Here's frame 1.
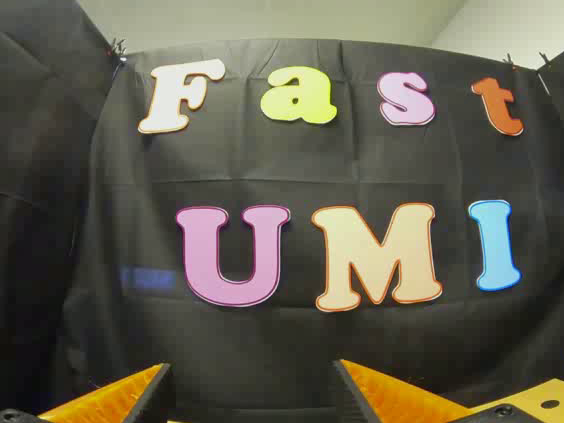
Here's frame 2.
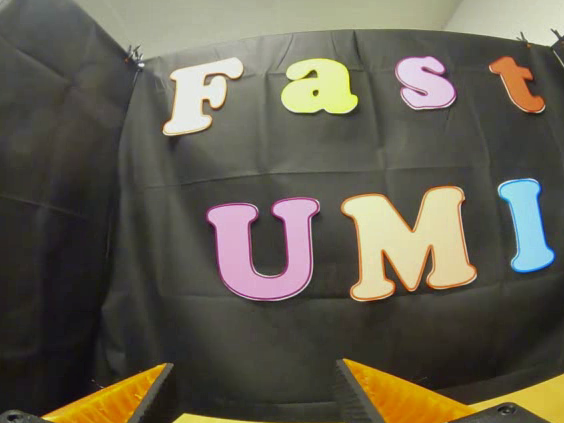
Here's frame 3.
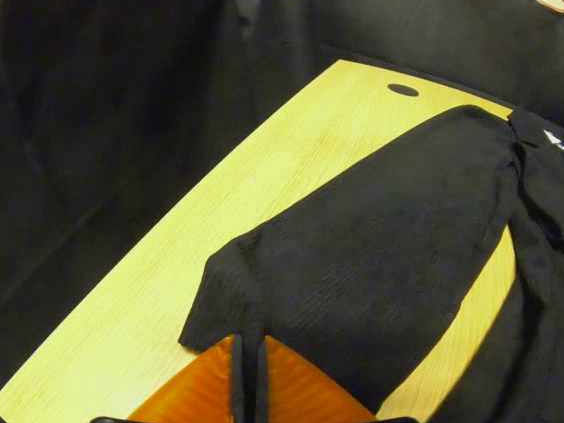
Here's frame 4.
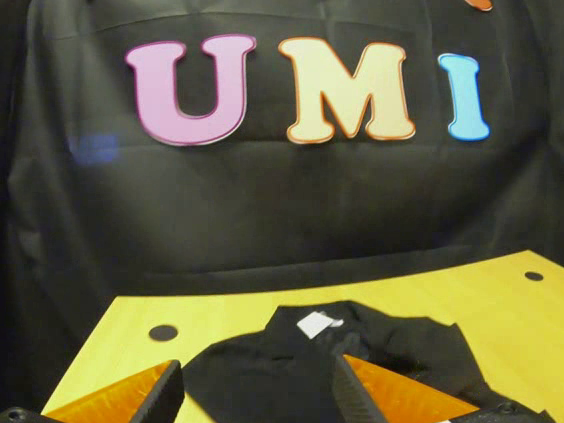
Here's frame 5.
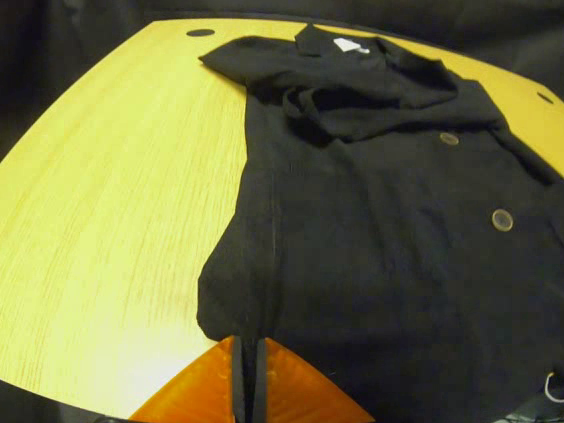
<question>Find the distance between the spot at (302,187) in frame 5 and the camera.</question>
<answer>~21.7 cm</answer>
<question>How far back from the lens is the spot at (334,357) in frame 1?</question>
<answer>~69.7 cm</answer>
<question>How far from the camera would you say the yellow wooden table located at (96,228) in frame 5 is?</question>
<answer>~18.5 cm</answer>
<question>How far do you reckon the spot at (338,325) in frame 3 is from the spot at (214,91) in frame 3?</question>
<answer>~68.6 cm</answer>
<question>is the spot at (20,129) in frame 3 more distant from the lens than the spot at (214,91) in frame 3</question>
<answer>no</answer>
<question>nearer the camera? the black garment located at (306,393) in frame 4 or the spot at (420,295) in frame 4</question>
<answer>the black garment located at (306,393) in frame 4</answer>
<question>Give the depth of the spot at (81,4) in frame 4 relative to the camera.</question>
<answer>~56.2 cm</answer>
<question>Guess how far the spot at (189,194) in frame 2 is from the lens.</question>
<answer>~90.4 cm</answer>
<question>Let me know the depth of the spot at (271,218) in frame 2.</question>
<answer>~82.5 cm</answer>
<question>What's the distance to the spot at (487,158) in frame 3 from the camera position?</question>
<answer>~28.4 cm</answer>
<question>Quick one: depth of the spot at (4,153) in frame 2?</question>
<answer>~46.3 cm</answer>
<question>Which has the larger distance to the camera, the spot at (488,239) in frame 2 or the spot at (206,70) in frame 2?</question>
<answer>the spot at (206,70) in frame 2</answer>
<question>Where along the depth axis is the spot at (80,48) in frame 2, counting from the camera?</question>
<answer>~68.9 cm</answer>
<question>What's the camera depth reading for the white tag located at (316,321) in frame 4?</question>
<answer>~50.3 cm</answer>
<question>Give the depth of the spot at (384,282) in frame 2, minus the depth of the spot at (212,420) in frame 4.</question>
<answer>43.2 cm</answer>
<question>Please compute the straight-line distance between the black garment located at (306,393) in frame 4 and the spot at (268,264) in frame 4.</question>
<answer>~46.5 cm</answer>
